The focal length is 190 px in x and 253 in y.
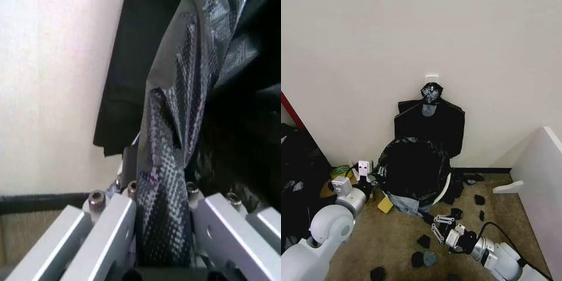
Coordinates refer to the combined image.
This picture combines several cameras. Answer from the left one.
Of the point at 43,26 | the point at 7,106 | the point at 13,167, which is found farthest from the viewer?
the point at 13,167

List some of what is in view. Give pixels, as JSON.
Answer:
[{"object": "bag", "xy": [168, 176]}]

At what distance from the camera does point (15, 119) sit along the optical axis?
1.053 feet

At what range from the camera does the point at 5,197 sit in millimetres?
419

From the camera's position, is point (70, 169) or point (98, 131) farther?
point (70, 169)

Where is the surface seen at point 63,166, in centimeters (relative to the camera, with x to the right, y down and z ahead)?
(-17.2, 4.4, 41.5)

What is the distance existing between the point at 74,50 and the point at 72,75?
3.4 centimetres

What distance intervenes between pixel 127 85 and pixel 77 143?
0.165 meters

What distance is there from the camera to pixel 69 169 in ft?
1.396

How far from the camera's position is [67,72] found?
299 millimetres

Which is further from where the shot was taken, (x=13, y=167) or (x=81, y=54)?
(x=13, y=167)

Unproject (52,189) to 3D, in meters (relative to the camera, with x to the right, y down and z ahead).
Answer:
(-0.211, 0.089, 0.449)

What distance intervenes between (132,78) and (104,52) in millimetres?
58

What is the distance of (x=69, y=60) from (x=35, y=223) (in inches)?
13.00

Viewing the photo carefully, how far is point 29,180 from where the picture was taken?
1.349 feet

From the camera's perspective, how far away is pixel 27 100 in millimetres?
307

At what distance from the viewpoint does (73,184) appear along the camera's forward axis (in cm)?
45.8

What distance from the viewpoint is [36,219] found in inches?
18.02
